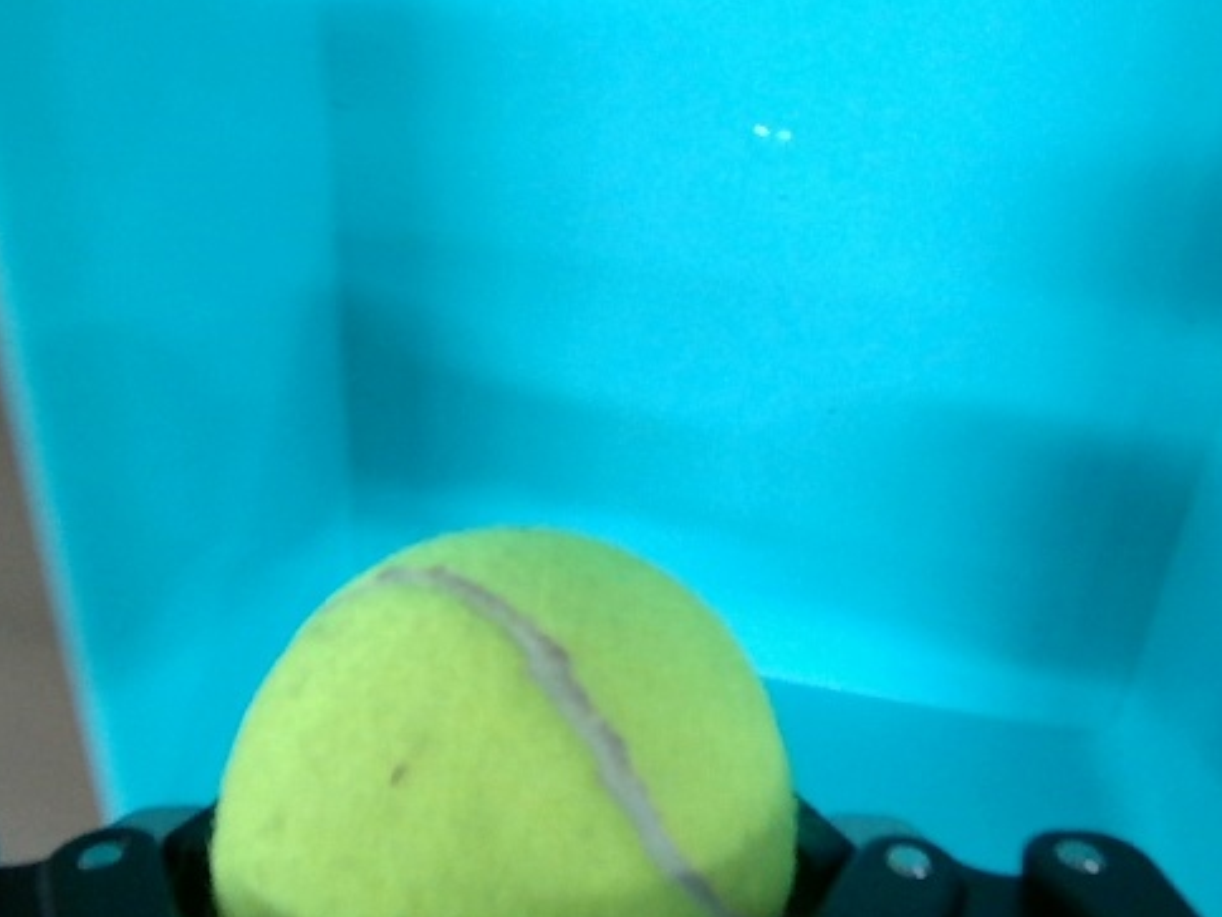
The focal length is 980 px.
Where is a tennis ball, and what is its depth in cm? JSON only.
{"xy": [506, 776], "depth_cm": 9.3}
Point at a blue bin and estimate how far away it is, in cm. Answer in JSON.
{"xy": [842, 195], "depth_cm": 22.2}
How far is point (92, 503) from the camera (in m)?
0.18
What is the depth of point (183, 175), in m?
0.19
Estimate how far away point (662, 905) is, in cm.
9.1
